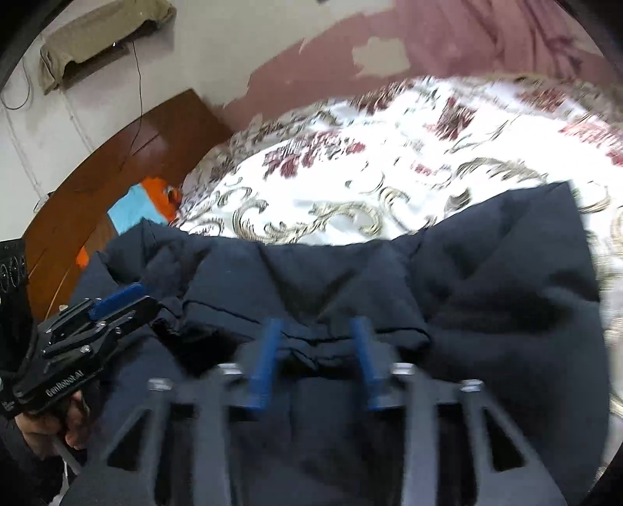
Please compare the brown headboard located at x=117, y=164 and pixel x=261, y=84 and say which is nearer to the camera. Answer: The brown headboard located at x=117, y=164.
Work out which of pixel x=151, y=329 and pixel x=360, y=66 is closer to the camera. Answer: Pixel x=151, y=329.
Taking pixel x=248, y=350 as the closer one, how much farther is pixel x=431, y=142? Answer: 23.5 cm.
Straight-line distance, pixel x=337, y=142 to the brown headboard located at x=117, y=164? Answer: 107.4 cm.
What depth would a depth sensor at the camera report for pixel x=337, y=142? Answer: 30.9 cm.
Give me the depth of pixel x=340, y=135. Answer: 32.3 cm.
